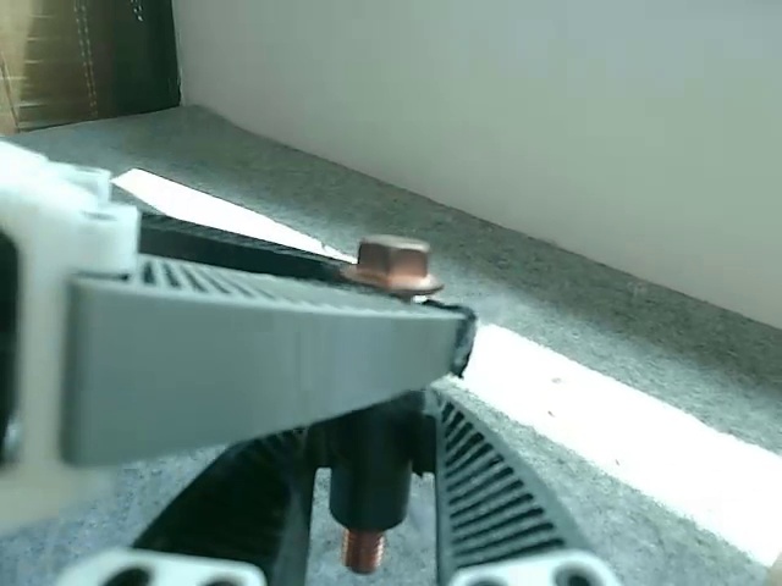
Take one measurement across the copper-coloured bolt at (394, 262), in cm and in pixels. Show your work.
True span ≈ 1.2 cm
Edge pixels: (390, 291), (399, 237)
Span in pixels = sqrt((399 - 390)^2 + (291 - 237)^2) = 55 px
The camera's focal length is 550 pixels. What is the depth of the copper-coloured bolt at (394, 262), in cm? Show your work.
Depth = focal length * true span / span in pixels = 550 * 1.2 / 55 = 12.0 cm
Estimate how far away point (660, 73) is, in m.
0.396
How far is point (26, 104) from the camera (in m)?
0.607
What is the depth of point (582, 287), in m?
0.435
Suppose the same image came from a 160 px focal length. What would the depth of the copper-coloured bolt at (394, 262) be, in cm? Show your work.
Depth = focal length * true span / span in pixels = 160 * 1.2 / 55 = 3.5 cm
